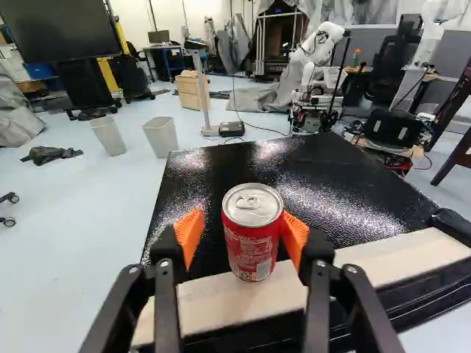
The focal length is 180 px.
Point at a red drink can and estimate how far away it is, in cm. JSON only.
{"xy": [250, 238], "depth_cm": 15.2}
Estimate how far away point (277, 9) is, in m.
3.640
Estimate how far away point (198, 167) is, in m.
0.399
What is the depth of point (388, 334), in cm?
7.9
